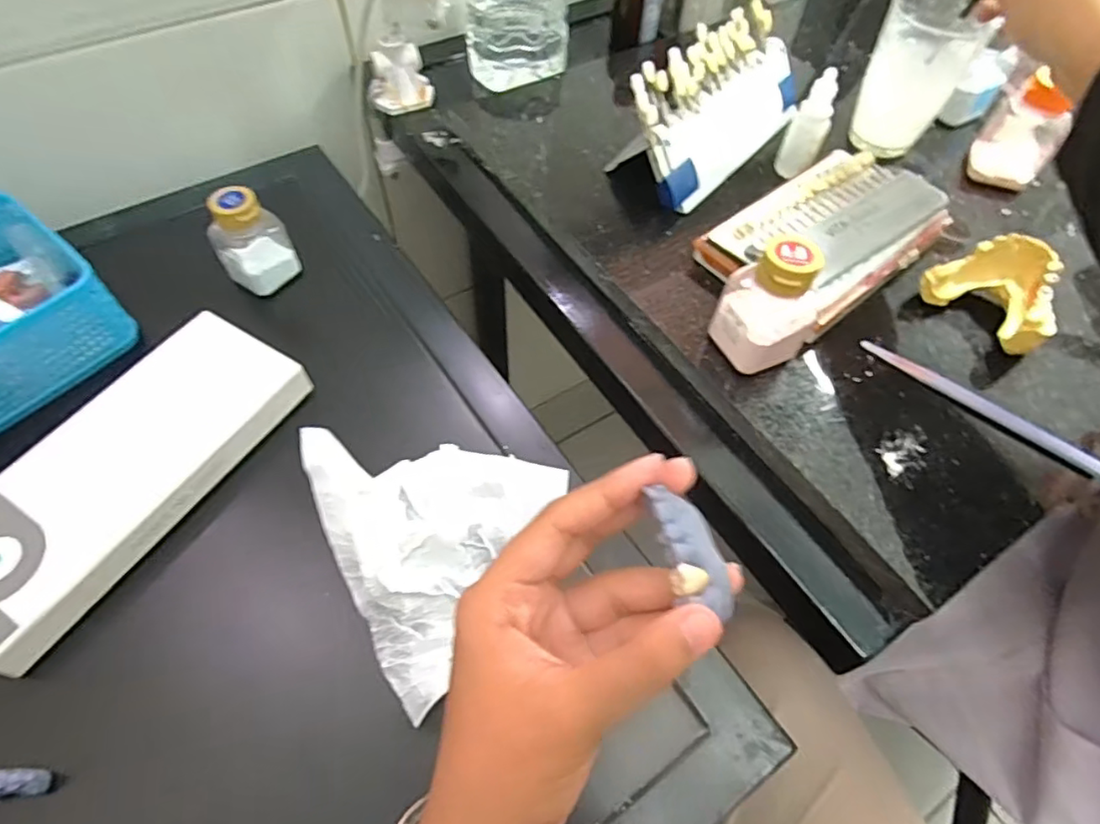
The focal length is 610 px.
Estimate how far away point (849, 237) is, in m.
0.381
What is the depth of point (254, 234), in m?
0.423
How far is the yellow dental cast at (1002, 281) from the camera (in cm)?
36.5
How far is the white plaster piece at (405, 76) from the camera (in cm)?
48.8
